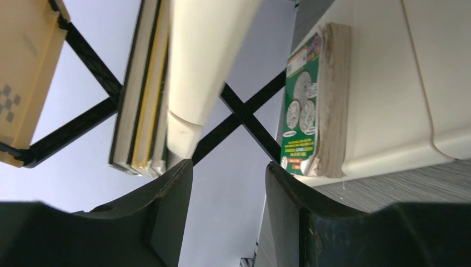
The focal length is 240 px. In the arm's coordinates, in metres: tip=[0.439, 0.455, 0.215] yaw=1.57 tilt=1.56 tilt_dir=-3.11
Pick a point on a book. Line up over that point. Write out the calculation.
Book: at (31, 33)
Going straight down, the gripper lands at: (458, 198)
Offset right in the image ≈ -0.107 m
Offset up in the image ≈ 0.224 m
Image right, in the arm's axes = (cos(yaw), sin(yaw)) = (cos(1.57), sin(1.57)) = (0.001, 1.000)
Image up, in the arm's axes = (-sin(yaw), cos(yaw)) = (-1.000, 0.001)
Move = offset right * image right + offset up * image up = -0.107 * (0.001, 1.000) + 0.224 * (-1.000, 0.001) = (-0.224, -0.107) m
New position = tip + move = (0.439, 0.455) + (-0.224, -0.107) = (0.215, 0.348) m
Distance to move = sqrt((-0.224)^2 + (-0.107)^2) = 0.248 m
Lined up already (within 0.02 m)? 0.248 >= 0.02, so no
